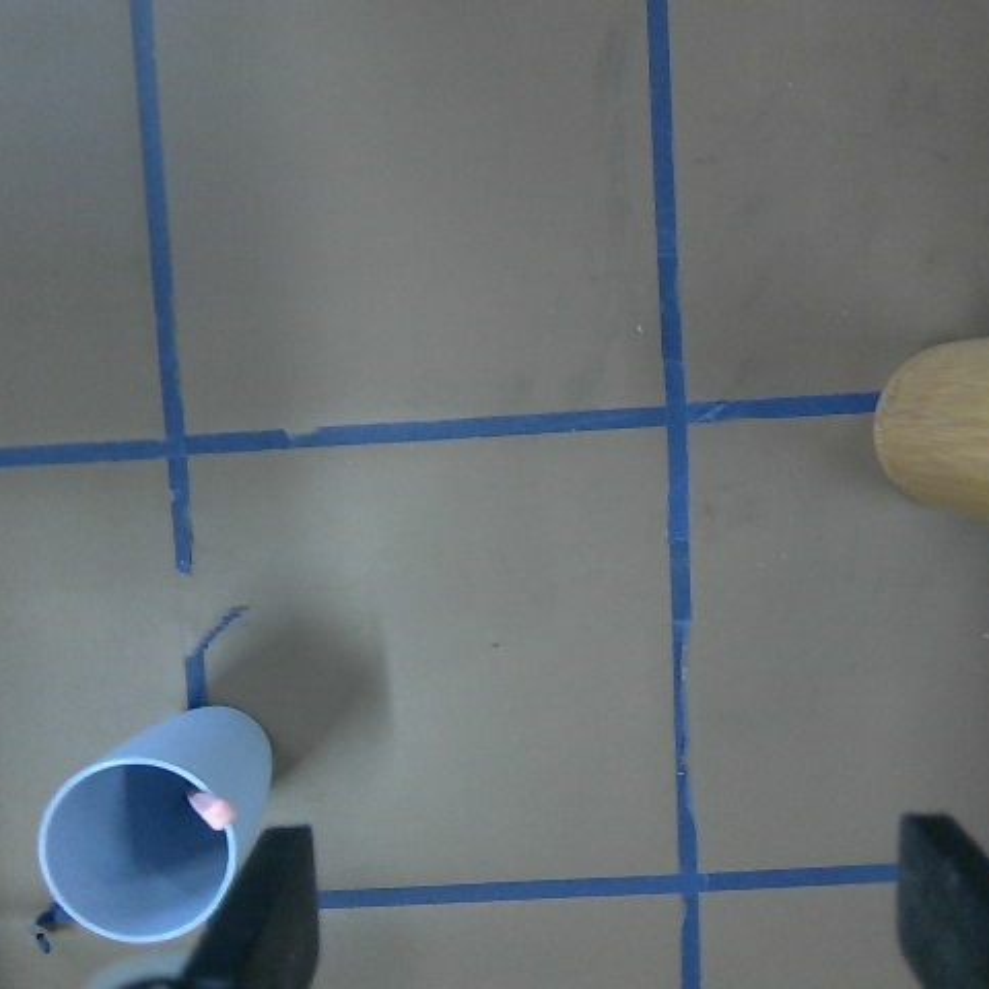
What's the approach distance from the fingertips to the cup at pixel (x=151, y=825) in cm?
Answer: 27.1 centimeters
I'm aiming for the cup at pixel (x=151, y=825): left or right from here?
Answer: Left
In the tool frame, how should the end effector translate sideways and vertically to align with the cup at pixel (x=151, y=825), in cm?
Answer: Left: 18.8 centimeters, down: 12.7 centimeters
